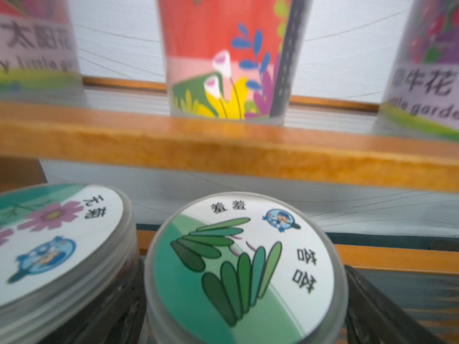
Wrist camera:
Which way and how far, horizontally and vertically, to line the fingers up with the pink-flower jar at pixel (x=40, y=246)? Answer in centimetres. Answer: left: 7.9 centimetres and up: 2.8 centimetres
